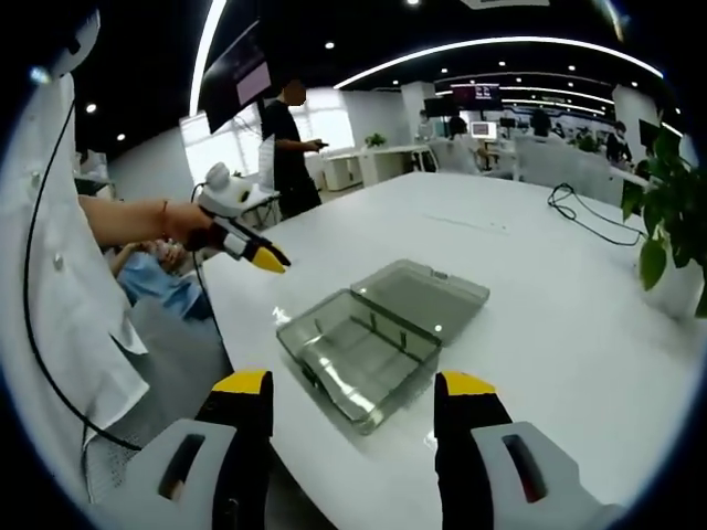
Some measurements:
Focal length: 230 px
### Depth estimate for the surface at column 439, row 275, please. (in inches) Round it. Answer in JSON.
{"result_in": 13}

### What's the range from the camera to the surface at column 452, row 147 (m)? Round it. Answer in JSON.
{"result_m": 1.80}

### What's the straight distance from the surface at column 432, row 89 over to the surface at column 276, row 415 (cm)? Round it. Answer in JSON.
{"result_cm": 633}

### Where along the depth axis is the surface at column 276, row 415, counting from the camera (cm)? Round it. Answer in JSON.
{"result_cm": 21}

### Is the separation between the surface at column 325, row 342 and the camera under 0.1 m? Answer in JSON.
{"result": false}

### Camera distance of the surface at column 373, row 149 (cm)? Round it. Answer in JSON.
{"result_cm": 393}

